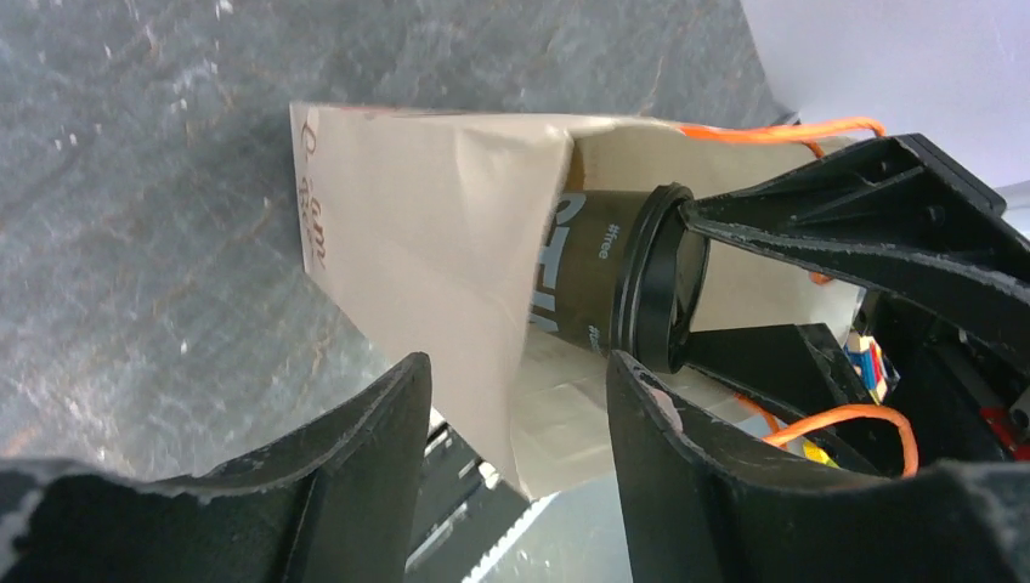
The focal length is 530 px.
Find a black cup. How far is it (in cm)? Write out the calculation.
Pixel: (623, 260)
Opposite edges: (600, 353), (640, 192)
Apparent size = sqrt((640 - 600)**2 + (353 - 192)**2) = 166 px
Physical size ~ 7.0 cm
Distance from the camera = focal length * physical size / apparent size = 530 * 7.0 / 166 = 22.3 cm
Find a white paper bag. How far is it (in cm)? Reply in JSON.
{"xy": [430, 187], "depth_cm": 19.3}
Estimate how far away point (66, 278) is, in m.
0.29
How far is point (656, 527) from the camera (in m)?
0.09
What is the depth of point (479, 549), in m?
0.45
